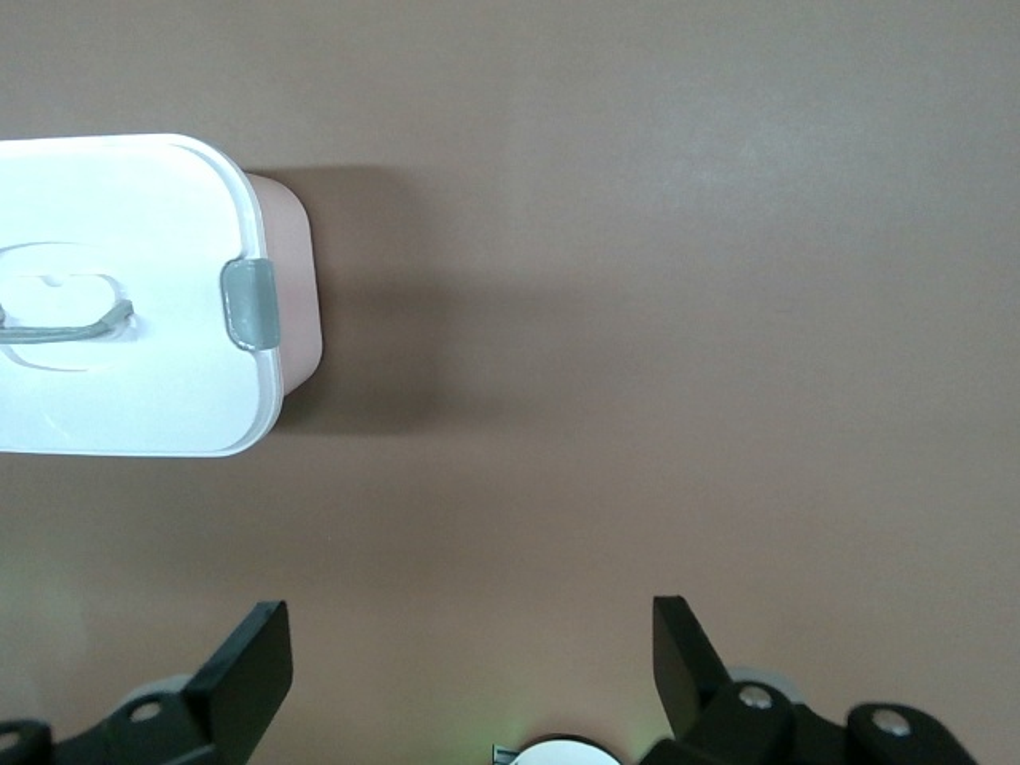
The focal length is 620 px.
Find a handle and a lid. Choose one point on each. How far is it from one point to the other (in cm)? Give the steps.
Handle: pixel (19, 335), depth ~ 46.7 cm
Lid: pixel (139, 319), depth ~ 45.6 cm
Difference in the image plane ~ 9.9 cm
Depth difference = 46.7 - 45.6 = 1.1 cm
Total distance = sqrt(difference in the image plane**2 + depth difference**2) = sqrt(9.9**2 + 1.1**2) = 10.0 cm
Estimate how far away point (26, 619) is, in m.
0.77
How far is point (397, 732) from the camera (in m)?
0.73
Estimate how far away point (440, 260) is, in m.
0.56
